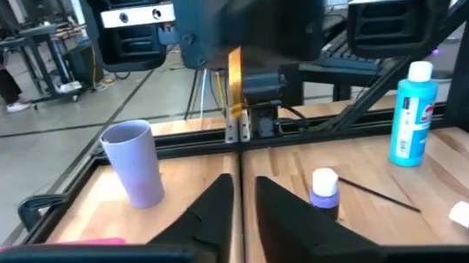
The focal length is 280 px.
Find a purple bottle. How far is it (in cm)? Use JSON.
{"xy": [325, 192], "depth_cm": 31.7}
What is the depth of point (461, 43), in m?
0.481
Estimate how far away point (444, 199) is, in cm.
38.8
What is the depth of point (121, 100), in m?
3.585
